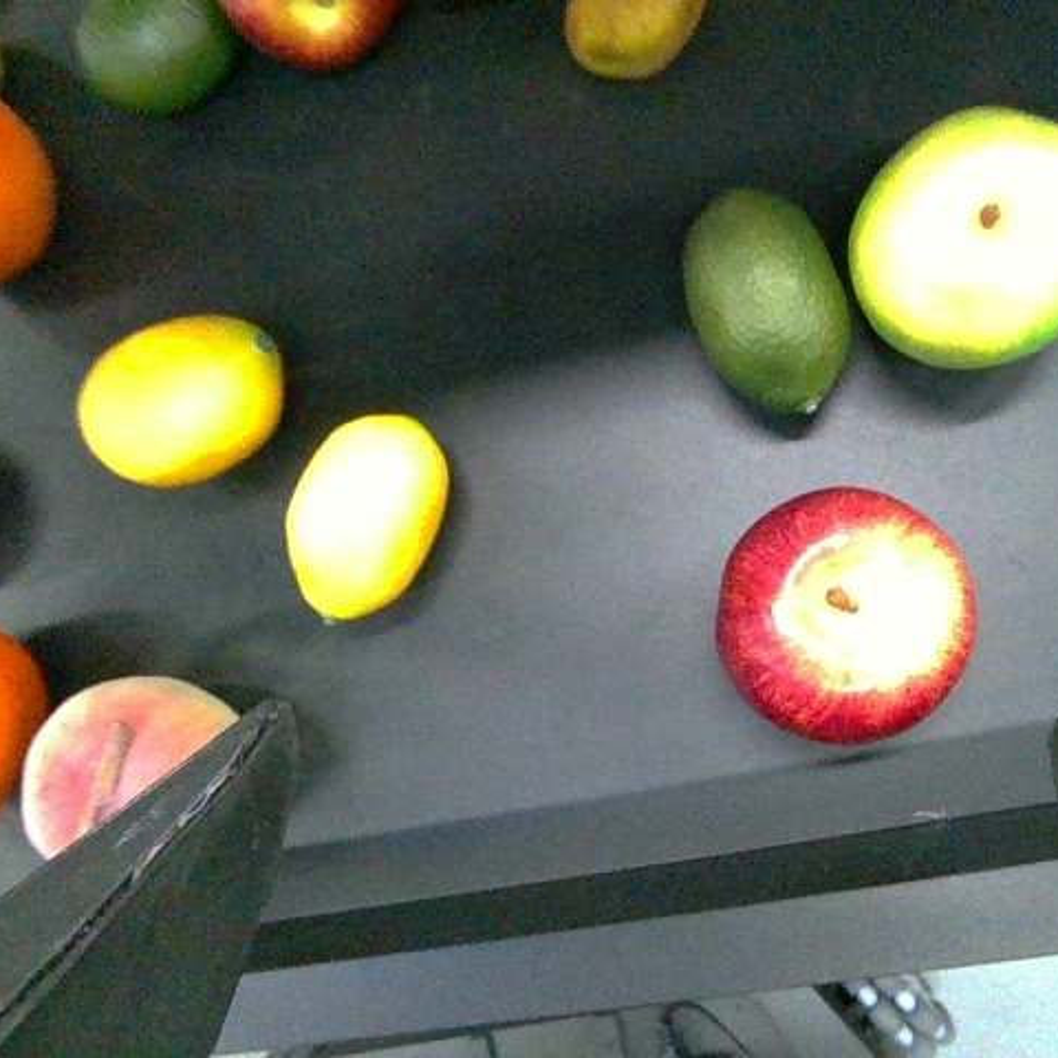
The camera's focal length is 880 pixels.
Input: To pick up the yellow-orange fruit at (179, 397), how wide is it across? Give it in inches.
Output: 3.3 inches
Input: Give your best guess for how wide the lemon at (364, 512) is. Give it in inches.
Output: 2.2 inches
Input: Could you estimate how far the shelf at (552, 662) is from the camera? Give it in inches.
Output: 13.8 inches
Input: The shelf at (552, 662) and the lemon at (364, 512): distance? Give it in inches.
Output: 3.7 inches
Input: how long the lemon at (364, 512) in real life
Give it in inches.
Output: 3.3 inches
